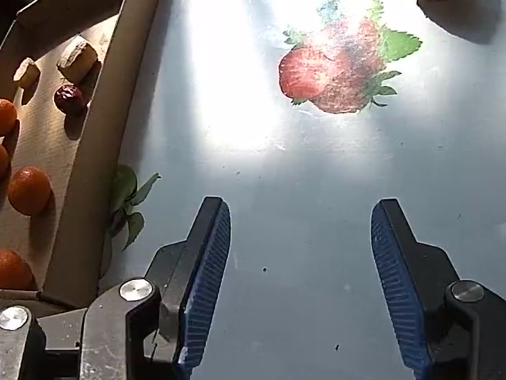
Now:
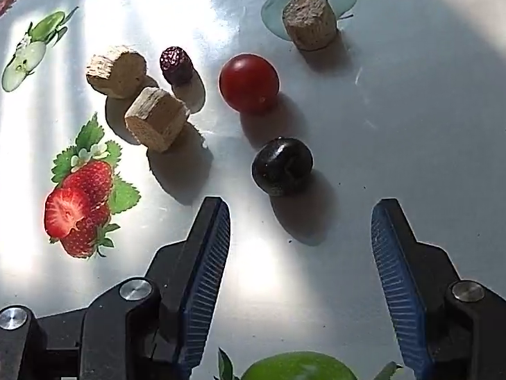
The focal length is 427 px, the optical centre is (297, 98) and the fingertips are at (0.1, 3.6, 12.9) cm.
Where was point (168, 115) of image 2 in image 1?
out of view
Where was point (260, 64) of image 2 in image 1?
out of view
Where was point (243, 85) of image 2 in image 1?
out of view
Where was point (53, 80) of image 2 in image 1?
out of view
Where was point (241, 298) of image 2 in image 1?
out of view
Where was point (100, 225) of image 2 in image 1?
[371, 75]
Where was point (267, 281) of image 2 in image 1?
out of view
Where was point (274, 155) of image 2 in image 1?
out of view
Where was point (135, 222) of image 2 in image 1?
[421, 66]
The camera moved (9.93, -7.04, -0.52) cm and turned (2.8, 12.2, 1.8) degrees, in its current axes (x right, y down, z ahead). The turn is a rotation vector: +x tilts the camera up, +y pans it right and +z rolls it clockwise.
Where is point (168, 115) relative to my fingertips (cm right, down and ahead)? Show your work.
In image 1: out of view, so can't triangulate
Estimated depth: about 21.0 cm
Right of the camera: about -6.6 cm
Down from the camera: about 0.9 cm
From the fingertips = (right, down, depth) - fingertips = (-6.6, 0.9, 21.0) - (0.1, 3.6, 12.9) = (-6.7, -2.7, 8.1) cm
If I closed now, would that point be between the fingertips? no
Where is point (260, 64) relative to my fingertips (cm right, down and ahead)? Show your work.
In image 1: out of view, so can't triangulate
Estimated depth: about 21.0 cm
Right of the camera = (x - centre x) * depth / focal length = (260 - 297) * 21.0 / 427 = -1.8 cm
Down from the camera = (y - centre y) * depth / focal length = (64 - 98) * 21.0 / 427 = -1.7 cm
From the fingertips = (right, down, depth) - fingertips = (-1.8, -1.7, 21.0) - (0.1, 3.6, 12.9) = (-1.9, -5.3, 8.1) cm
If I closed now, would that point be between the fingertips? no
